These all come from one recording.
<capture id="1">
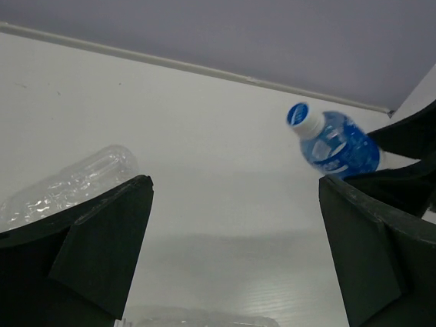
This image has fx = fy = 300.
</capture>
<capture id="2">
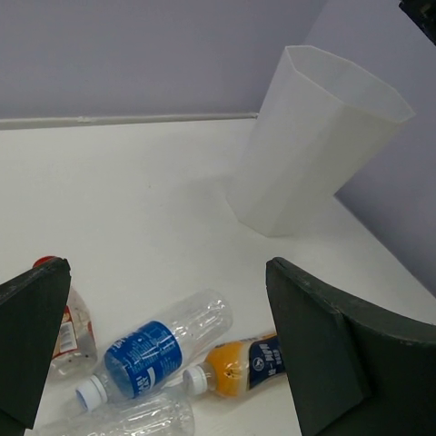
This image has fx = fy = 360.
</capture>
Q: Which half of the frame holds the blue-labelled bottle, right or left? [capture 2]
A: left
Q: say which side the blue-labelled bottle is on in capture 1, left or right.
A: right
